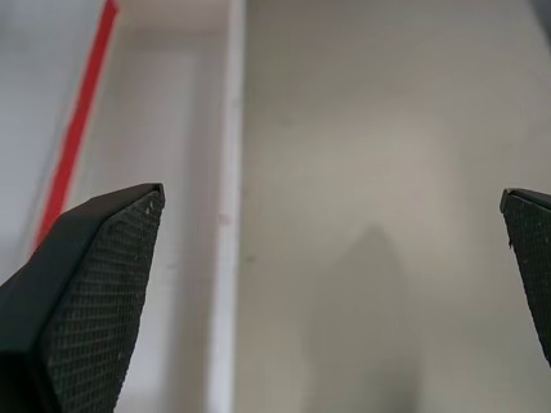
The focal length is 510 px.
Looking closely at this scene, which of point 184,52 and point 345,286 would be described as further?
point 184,52

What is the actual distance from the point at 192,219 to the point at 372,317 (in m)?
0.05

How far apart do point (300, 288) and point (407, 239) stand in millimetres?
30

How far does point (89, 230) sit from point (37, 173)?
6.6cm

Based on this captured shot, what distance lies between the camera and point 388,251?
125 mm

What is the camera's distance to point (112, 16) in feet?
0.51

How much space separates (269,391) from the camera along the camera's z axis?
0.11 m

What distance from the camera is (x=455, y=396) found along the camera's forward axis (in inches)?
4.23

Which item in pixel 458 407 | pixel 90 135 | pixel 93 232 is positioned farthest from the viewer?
pixel 90 135

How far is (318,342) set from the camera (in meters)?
0.11

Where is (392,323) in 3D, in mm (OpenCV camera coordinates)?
(26, 26, 115)

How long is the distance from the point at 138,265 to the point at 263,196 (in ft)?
0.15

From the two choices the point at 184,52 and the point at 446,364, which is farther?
the point at 184,52

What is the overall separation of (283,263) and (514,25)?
12.8 cm

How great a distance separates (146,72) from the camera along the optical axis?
0.15 m

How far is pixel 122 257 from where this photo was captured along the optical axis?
0.08 m

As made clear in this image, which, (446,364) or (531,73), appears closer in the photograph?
(446,364)

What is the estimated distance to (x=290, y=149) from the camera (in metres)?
0.14

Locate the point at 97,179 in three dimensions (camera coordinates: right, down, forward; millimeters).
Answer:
(-45, -7, 131)

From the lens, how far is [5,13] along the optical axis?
0.16 metres

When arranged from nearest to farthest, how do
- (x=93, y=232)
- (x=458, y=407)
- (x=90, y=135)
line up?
(x=93, y=232), (x=458, y=407), (x=90, y=135)

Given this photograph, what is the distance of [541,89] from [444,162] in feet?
0.17

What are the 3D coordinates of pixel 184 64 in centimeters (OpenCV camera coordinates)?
(-2.8, -4.3, 15.2)
